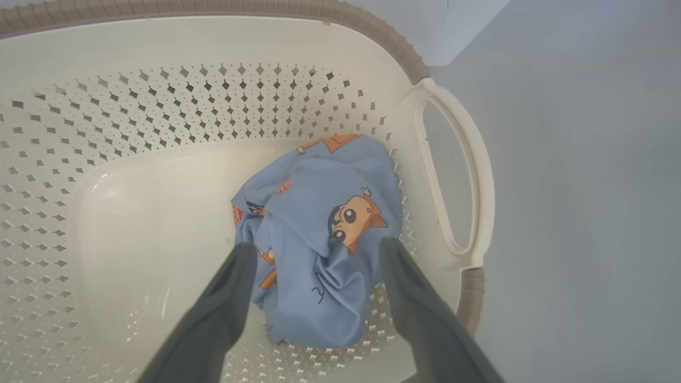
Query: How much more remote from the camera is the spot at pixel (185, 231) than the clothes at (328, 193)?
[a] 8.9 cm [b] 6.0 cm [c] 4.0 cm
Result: a
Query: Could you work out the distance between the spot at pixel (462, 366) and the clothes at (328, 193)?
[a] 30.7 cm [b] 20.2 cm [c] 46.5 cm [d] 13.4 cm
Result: d
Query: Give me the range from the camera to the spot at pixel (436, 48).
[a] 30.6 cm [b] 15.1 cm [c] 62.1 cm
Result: a
